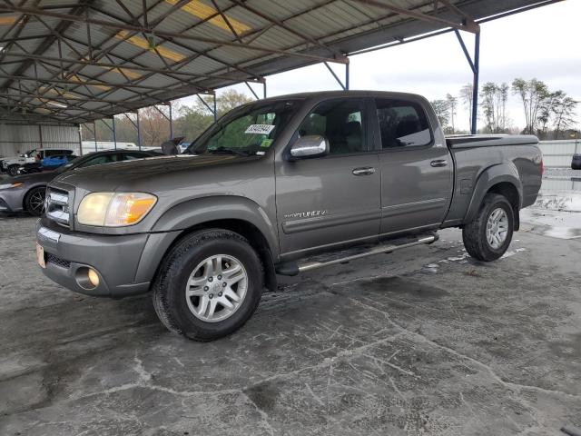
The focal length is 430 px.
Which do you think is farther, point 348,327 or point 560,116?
point 560,116

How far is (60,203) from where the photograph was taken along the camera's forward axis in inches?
126

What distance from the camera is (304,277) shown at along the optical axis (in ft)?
15.7

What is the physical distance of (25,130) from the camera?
3925 centimetres

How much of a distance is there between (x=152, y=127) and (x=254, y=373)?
65.9 metres

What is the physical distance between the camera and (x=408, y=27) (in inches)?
398

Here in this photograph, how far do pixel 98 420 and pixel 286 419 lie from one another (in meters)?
1.00

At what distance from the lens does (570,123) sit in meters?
40.9

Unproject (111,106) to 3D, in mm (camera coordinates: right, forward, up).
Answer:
(-12091, 29141, 7500)

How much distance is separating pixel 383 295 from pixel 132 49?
1517 cm

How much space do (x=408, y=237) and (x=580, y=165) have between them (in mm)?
13686

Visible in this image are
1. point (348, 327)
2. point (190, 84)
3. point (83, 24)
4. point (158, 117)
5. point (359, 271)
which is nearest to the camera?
point (348, 327)

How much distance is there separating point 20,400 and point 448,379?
253 centimetres

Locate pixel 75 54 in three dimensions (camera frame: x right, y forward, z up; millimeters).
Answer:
(-9013, 18141, 6841)

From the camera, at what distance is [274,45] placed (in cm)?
1333

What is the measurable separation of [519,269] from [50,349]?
477cm

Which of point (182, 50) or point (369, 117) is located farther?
point (182, 50)

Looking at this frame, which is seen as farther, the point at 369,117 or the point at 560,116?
the point at 560,116

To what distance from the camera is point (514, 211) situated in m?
5.34

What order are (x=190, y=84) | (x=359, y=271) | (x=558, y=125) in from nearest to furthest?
(x=359, y=271), (x=190, y=84), (x=558, y=125)

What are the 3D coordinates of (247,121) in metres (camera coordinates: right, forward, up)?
(-0.40, 4.01, 0.90)

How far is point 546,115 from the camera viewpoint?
140 ft

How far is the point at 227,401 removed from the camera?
2.45 meters
